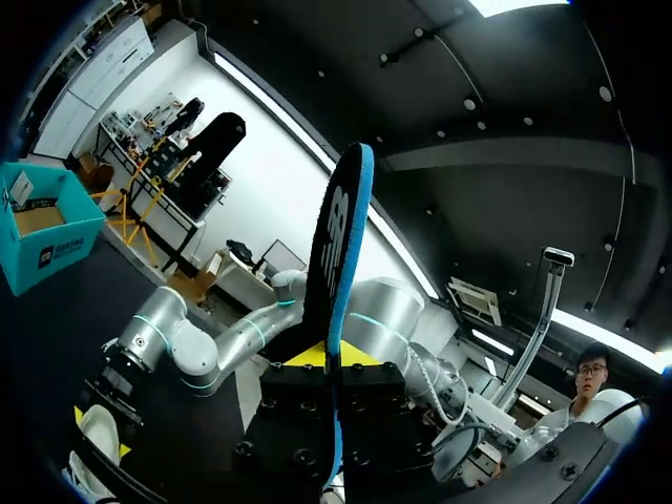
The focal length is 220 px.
How far is the point at (452,161) located from the point at (480,326)?
A) 1.14 metres
B) 2.07 metres
C) 3.76 metres
D) 0.63 metres
Answer: C) 3.76 metres
Please verify whether the lens is less than 0.9 metres from the point at (224,355).
A) No
B) Yes
Answer: B) Yes
Please report the distance between the lens and the point at (433,233).
A) 3.74 metres
B) 6.77 metres
Answer: A) 3.74 metres
how far away is the point at (480,326) from the camera in this shot
A) 16.60 metres
B) 1.91 metres
C) 3.93 metres
D) 8.08 metres
Answer: C) 3.93 metres
Let me know the depth of the point at (300,379).
A) 0.07 metres
B) 0.16 metres
Answer: A) 0.07 metres
